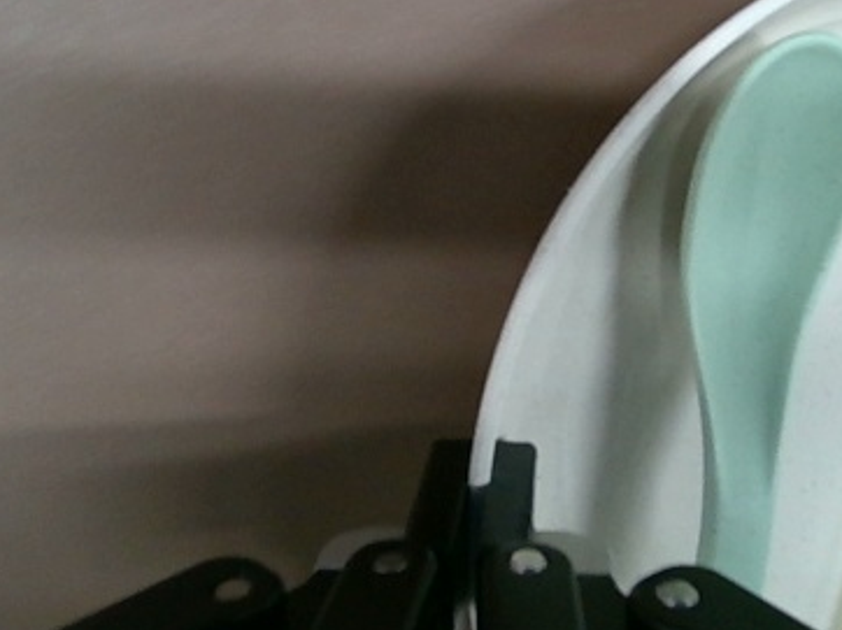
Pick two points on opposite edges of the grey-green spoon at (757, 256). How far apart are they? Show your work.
Physical size ≈ 8.0 cm
Endpoints: (704, 472), (813, 32)
Size in pixels = √((813 − 704)² + (472 − 32)²) = 453 px
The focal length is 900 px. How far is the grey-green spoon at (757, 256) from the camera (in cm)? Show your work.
Depth = focal length × physical size ÷ size in pixels = 900 × 8.0 ÷ 453 = 15.9 cm
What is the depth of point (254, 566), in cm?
11.5
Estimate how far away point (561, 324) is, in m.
0.157
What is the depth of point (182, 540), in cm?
16.7
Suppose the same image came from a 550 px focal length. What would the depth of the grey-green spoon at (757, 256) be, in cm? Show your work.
Depth = focal length × physical size ÷ size in pixels = 550 × 8.0 ÷ 453 = 9.7 cm
